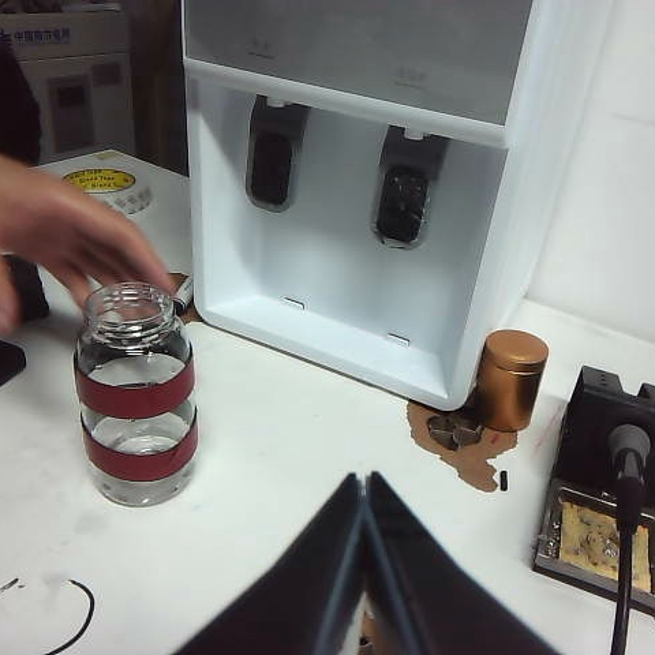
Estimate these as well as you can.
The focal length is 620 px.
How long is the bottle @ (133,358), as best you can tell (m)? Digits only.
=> 0.133
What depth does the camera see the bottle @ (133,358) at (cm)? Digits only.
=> 32.7
